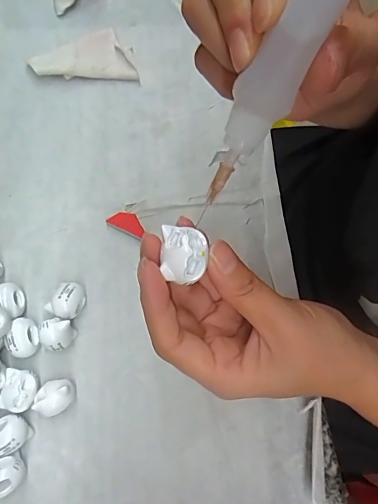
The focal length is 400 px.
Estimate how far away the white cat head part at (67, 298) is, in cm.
27.6
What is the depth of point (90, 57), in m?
0.336
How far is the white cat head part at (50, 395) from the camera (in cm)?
25.8
